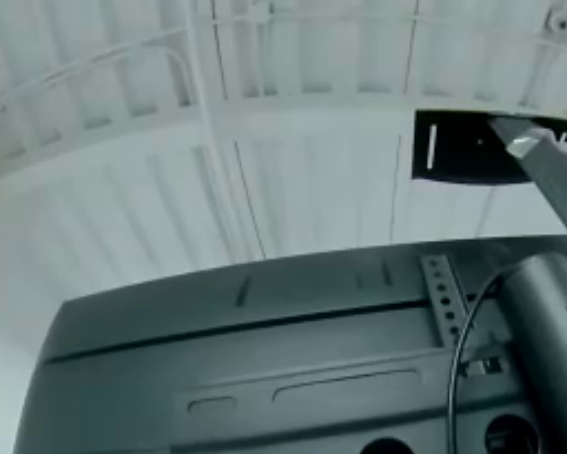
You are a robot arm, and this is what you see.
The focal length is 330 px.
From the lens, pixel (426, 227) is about 1.85 meters away.
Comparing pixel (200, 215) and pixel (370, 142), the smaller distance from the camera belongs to pixel (370, 142).
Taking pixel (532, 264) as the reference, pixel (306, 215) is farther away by 1.73 meters.
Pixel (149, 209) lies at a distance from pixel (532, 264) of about 1.91 meters.
